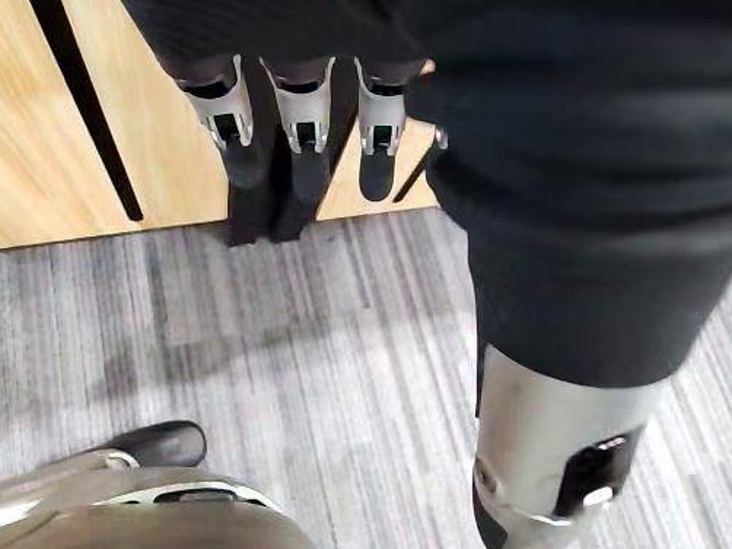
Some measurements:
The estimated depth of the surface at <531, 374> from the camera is 3.1 inches.
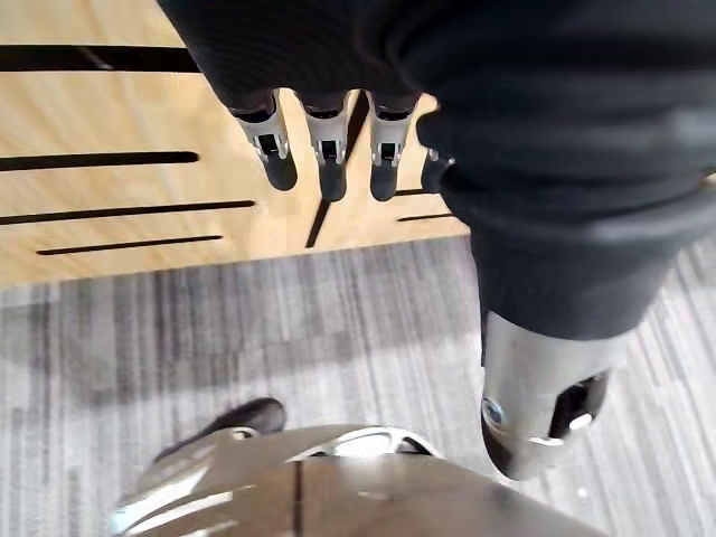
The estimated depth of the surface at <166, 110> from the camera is 10.1 inches.
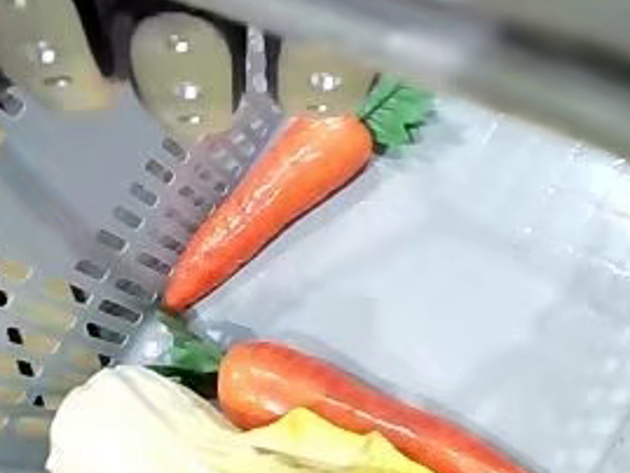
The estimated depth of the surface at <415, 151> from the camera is 13.8 inches.
